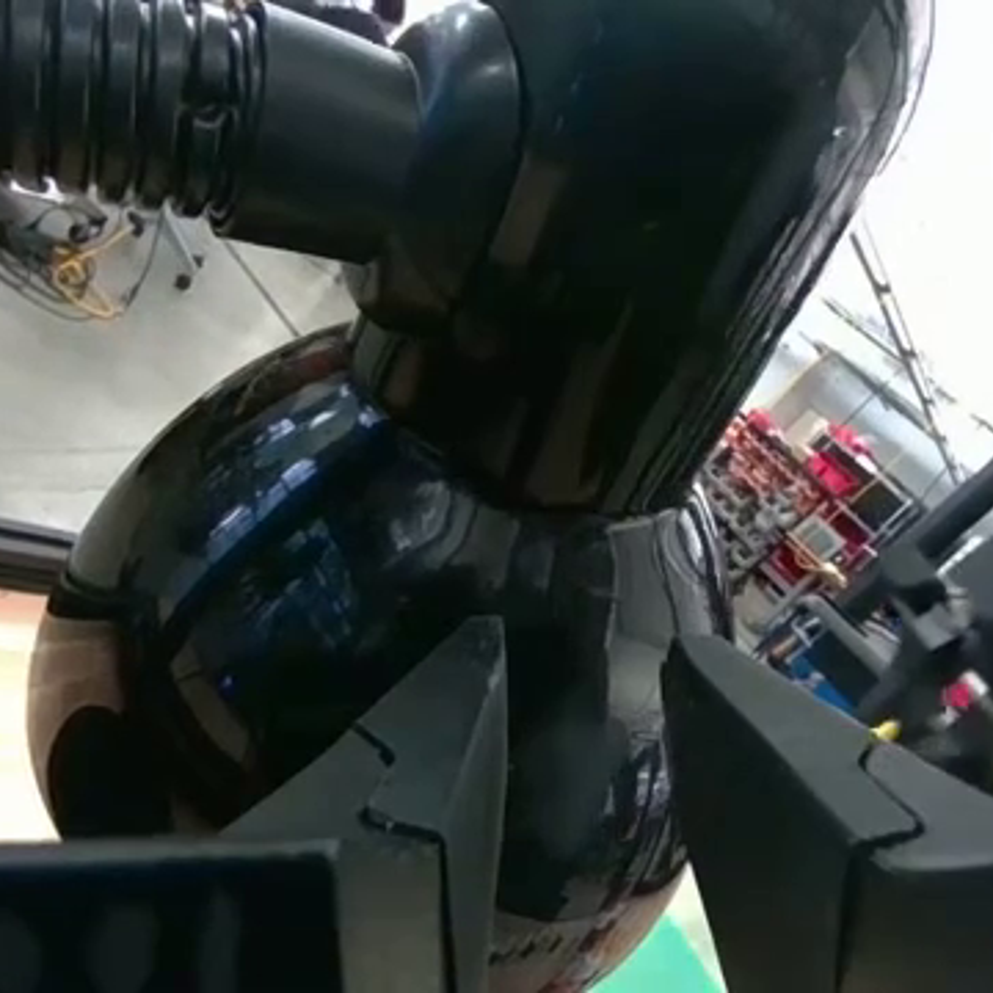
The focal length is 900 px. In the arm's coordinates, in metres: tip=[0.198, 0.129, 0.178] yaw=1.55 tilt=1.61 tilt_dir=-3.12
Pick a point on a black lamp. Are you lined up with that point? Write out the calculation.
Black lamp: at (448, 553)
Where the gripper would land if lowered straight down: (569, 686)
Offset right in the picture ≈ -0.021 m
Offset up in the picture ≈ 0.007 m
Picture right, in the arm's axes = (cos(yaw), sin(yaw)) = (cos(1.55), sin(1.55)) = (0.021, 1.000)
Picture up, in the arm's axes = (-sin(yaw), cos(yaw)) = (-1.000, 0.021)
Move = offset right × picture right + offset up × picture up = -0.021 × (0.021, 1.000) + 0.007 × (-1.000, 0.021) = (-0.007, -0.021) m
Target = tip + move = (0.198, 0.129) + (-0.007, -0.021) = (0.191, 0.108) m
Length of the move = √((-0.007)² + (-0.021)²) = 0.022 m
Lined up (within 0.02 m)? 0.022 ≥ 0.02, so no
